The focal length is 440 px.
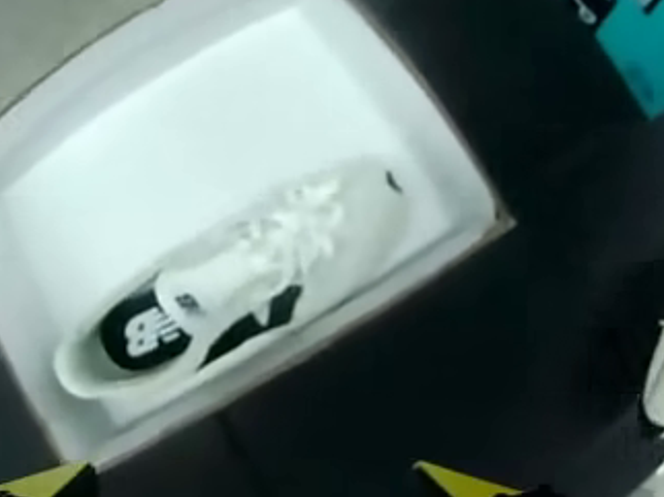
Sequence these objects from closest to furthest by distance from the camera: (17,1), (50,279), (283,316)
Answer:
(283,316) → (50,279) → (17,1)

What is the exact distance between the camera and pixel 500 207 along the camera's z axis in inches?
11.92

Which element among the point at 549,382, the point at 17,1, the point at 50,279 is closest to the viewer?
the point at 50,279

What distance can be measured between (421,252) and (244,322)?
176 millimetres

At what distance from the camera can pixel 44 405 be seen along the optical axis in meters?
0.258

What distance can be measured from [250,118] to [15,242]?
263mm

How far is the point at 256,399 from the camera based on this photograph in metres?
0.365

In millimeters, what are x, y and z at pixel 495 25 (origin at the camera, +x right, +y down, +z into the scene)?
(195, -256, 429)

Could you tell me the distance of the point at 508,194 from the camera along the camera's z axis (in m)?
0.406

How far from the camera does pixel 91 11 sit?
46.07 inches

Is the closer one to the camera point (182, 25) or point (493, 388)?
point (182, 25)

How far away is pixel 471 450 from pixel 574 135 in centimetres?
34.9

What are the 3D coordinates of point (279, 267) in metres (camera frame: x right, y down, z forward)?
(-0.035, 0.012, 0.293)

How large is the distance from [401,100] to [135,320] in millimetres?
283

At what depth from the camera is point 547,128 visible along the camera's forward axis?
1.376ft

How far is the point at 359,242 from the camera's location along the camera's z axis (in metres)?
0.327

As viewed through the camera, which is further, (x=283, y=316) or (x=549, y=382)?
(x=549, y=382)

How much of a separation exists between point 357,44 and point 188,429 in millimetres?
375

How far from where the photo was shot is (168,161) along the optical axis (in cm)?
37.7

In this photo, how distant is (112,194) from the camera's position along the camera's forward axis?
369mm

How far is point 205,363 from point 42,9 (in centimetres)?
162.0

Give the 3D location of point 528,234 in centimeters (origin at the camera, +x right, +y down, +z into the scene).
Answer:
(19.7, -1.9, 40.4)
